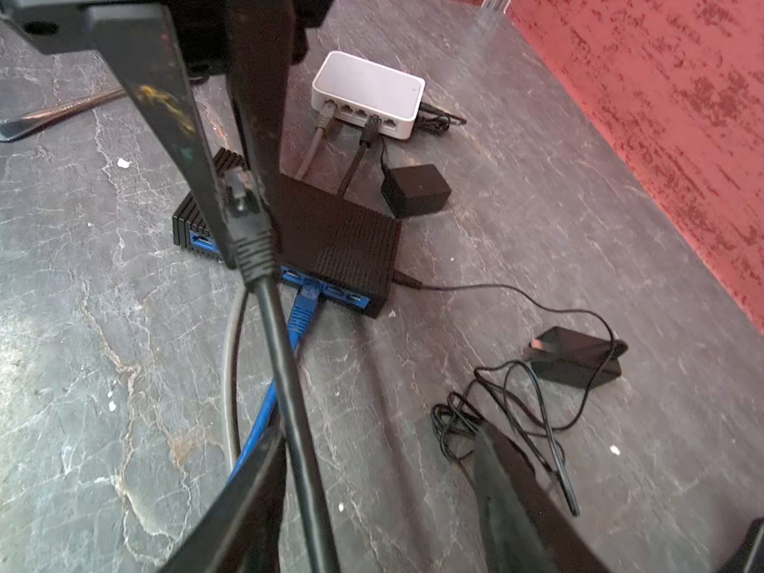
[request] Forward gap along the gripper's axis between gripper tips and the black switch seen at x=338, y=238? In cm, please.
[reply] about 16.6 centimetres
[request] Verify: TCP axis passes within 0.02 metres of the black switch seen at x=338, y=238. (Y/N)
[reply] N
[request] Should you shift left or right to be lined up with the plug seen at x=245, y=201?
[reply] left
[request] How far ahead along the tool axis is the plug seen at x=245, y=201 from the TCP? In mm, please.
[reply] about 54 millimetres
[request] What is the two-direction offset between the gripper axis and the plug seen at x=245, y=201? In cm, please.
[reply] 4.1 centimetres left / 4.1 centimetres up
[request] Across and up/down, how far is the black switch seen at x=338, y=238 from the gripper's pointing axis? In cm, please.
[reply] 2.2 centimetres left / 2.9 centimetres down
